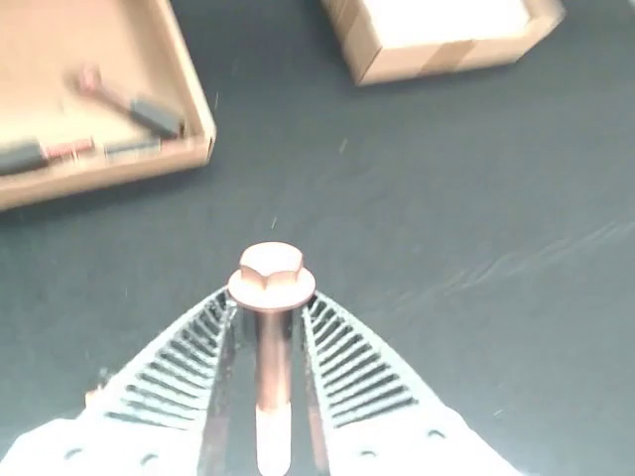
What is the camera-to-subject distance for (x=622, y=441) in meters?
0.369

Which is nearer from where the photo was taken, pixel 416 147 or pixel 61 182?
pixel 61 182

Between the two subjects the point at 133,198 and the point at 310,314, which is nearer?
the point at 310,314

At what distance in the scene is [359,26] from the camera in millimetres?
357

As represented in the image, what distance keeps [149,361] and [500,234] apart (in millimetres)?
360

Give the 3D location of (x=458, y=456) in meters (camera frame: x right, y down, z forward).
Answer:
(0.024, 0.037, 0.074)

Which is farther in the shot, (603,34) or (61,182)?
(603,34)

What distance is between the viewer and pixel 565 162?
43.8 cm

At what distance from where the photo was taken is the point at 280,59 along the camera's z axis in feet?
1.218

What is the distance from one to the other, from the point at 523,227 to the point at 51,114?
0.378 metres

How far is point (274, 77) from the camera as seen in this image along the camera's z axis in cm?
36.5

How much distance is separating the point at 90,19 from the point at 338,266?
24.4 cm

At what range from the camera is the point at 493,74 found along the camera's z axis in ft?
1.450

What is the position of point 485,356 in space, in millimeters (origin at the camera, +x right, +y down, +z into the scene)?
(139, 99, 356)

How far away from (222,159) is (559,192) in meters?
0.313

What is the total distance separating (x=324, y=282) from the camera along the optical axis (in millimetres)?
333

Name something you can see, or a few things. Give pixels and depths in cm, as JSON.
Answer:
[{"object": "tabletop", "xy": [446, 198], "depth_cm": 38.6}, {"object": "bolt", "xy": [270, 372], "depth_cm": 13.3}]

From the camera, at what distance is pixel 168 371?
3.63 inches
